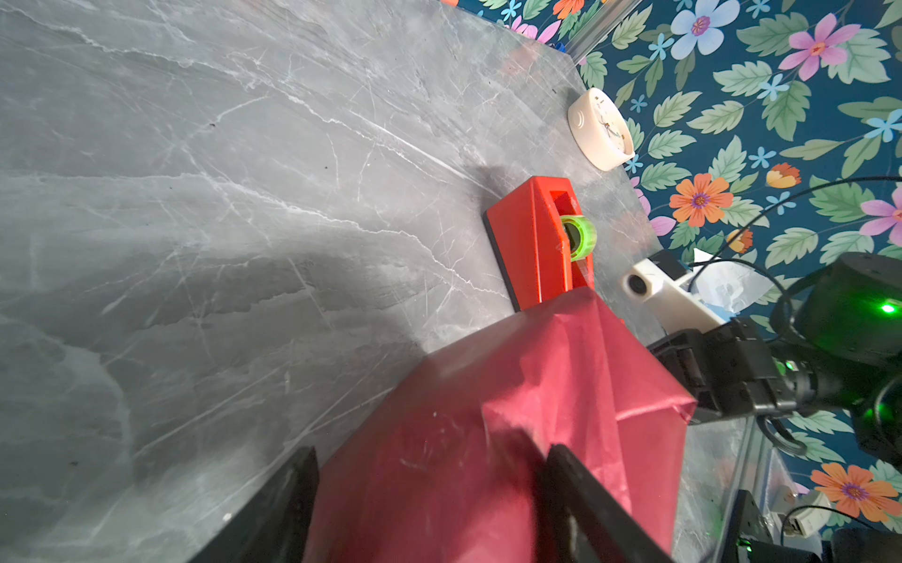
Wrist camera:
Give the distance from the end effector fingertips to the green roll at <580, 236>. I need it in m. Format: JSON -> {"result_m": 0.240}
